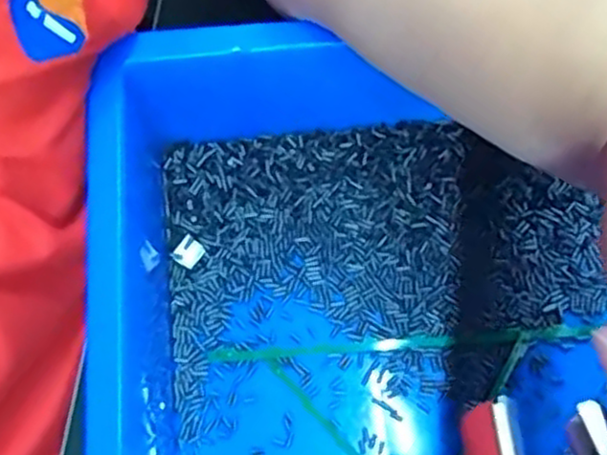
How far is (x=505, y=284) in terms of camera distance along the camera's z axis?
0.338 m

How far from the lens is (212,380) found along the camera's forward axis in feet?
1.068

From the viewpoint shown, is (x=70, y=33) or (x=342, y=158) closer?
(x=70, y=33)

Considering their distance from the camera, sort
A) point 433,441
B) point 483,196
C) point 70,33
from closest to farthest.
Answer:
point 70,33 → point 433,441 → point 483,196

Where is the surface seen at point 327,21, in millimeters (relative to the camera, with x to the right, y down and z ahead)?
(9, -76, 283)

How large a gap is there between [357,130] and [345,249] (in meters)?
0.057

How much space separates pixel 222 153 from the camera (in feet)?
1.165

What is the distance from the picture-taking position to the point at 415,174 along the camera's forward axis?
352mm

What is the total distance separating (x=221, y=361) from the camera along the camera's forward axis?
1.075 feet

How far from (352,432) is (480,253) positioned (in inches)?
3.91

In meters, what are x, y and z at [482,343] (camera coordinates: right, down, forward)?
(0.079, 0.051, 0.329)

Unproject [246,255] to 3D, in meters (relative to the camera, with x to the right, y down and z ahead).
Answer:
(-0.026, 0.013, 0.344)

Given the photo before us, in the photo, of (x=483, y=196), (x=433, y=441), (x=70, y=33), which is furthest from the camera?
(x=483, y=196)

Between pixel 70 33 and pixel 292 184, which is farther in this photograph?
pixel 292 184

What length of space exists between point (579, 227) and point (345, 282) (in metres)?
0.111

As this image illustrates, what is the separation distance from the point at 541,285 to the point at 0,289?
226 millimetres

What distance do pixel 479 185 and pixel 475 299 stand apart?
5.4 cm

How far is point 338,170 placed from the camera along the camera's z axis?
0.355 metres

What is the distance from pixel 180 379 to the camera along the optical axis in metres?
0.326

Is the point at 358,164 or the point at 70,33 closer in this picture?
the point at 70,33

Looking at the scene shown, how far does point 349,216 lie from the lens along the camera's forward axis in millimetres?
349

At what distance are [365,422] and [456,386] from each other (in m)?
0.043

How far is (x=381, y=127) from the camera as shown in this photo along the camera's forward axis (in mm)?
358
